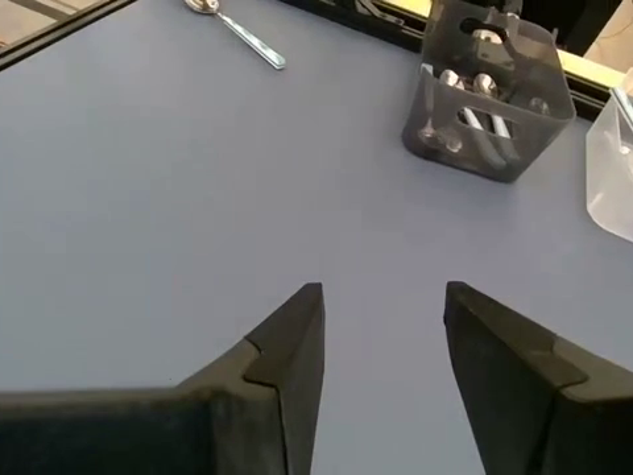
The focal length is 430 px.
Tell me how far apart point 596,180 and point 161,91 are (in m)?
0.432

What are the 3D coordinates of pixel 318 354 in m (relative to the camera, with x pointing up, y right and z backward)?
(-0.025, 0.001, -0.091)

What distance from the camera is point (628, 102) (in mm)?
424

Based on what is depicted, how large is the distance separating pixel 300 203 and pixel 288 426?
11.44 inches

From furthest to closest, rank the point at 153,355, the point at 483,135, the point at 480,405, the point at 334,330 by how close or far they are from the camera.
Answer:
the point at 483,135 → the point at 334,330 → the point at 153,355 → the point at 480,405

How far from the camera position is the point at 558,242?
0.377 meters

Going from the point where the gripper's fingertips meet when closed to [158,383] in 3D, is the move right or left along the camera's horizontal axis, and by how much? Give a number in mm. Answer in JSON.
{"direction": "left", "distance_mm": 106}

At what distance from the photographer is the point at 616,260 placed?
0.375 metres

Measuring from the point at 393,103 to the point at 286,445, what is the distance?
1.479 ft

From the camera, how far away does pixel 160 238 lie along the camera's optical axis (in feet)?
1.015

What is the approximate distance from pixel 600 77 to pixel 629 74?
135 millimetres

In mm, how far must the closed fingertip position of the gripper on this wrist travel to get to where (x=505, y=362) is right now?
40

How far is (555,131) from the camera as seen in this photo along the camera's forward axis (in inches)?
13.99

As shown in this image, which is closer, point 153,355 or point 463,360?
point 463,360

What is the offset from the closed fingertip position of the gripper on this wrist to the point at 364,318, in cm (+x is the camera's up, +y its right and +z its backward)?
(-3.7, 1.7, -18.8)

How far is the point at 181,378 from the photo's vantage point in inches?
9.92

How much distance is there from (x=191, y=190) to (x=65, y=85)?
0.558 feet

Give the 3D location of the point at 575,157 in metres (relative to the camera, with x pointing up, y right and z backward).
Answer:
(0.090, 0.293, -0.469)

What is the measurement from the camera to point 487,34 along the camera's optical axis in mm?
483

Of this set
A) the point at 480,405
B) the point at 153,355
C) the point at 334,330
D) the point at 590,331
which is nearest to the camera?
the point at 480,405

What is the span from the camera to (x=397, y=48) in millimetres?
556

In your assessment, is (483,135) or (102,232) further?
(483,135)

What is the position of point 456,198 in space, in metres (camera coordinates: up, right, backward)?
(0.036, 0.129, -0.390)

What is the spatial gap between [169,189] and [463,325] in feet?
0.960

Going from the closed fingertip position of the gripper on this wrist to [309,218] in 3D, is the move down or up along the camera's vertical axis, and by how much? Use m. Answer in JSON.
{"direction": "up", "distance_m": 0.034}

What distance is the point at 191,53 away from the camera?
1.509 ft

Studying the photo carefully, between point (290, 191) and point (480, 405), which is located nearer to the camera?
point (480, 405)
